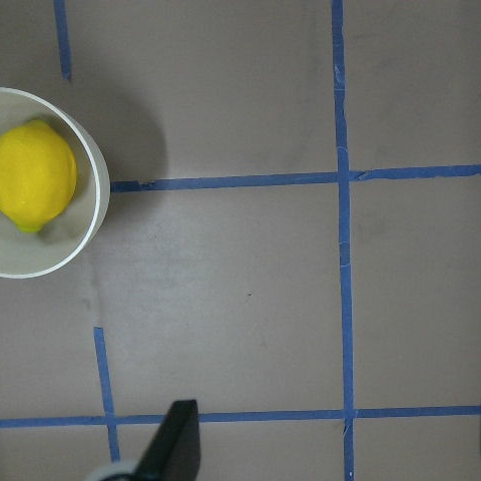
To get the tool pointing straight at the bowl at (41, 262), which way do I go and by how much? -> Left 23.3 centimetres; up 1.4 centimetres
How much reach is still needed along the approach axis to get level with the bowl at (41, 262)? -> 23.5 centimetres
